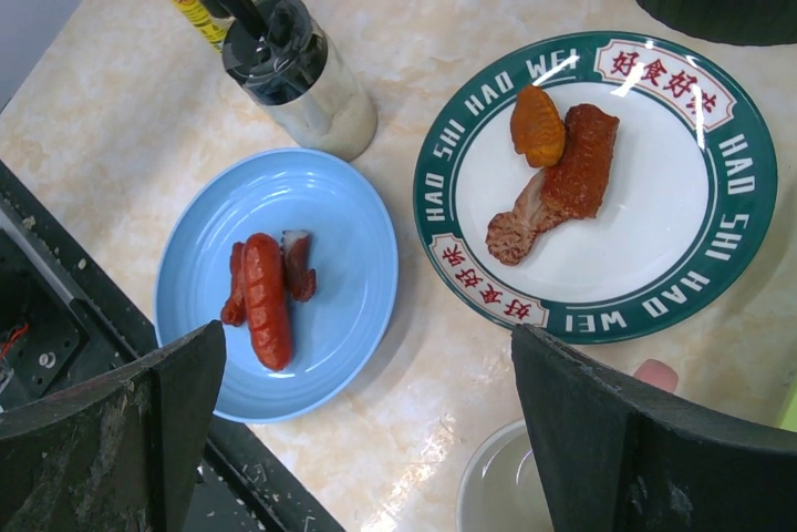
Q: Pushing the green-rimmed plate at (x=622, y=272) leftward: does that bring it nearer the image centre?
A: yes
Q: Is the green-rimmed plate at (x=622, y=272) most distant from the left or right edge of the photo?
A: left
